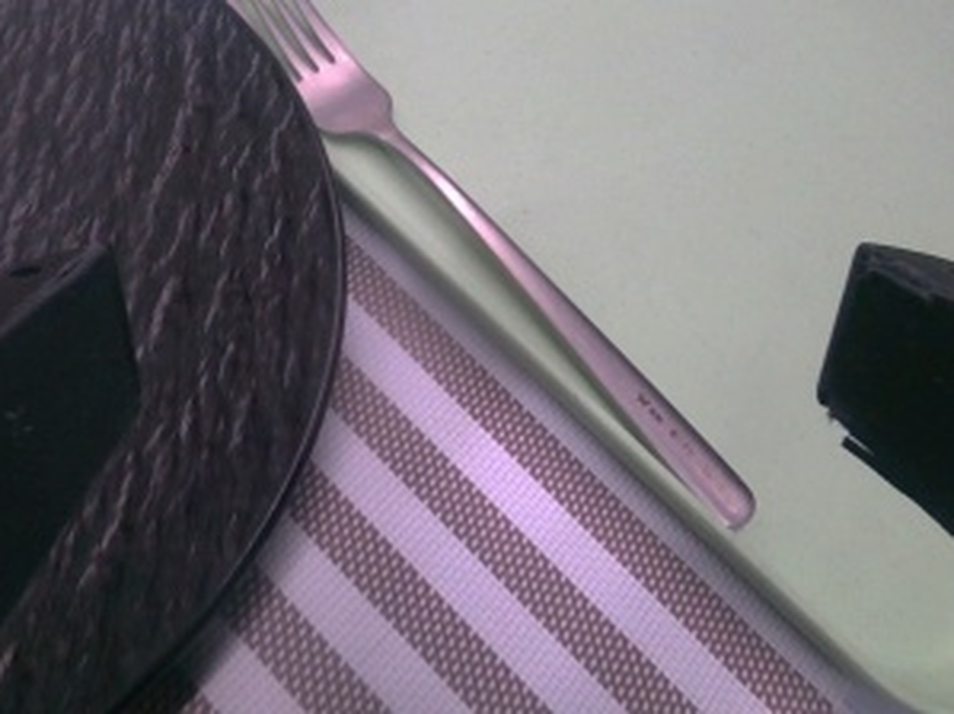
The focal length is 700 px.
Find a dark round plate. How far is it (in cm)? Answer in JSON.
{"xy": [27, 103], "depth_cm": 16.0}
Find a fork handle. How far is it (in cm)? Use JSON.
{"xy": [671, 438], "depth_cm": 16.5}
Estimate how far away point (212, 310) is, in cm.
14.6
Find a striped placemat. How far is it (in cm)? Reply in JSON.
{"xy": [477, 578], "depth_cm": 15.1}
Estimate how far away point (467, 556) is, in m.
0.152
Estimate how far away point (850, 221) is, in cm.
20.6
